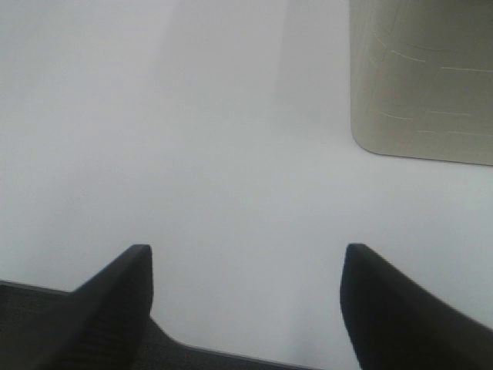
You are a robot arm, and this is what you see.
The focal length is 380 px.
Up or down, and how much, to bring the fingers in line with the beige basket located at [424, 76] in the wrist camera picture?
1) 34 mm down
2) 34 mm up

2) 34 mm up

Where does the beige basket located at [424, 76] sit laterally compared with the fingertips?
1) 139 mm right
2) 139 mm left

1) 139 mm right

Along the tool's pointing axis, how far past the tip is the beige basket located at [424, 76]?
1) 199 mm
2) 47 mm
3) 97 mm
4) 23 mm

1) 199 mm

